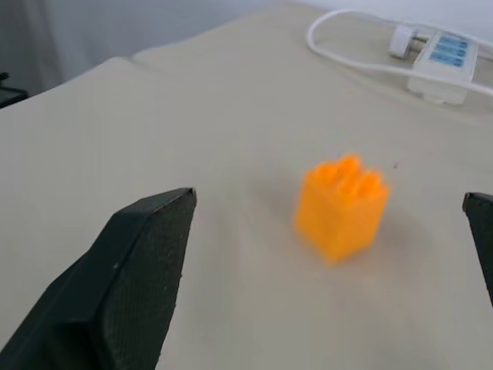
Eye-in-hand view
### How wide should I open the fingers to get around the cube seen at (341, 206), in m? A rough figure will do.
0.05

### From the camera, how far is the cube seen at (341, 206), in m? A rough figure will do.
0.20

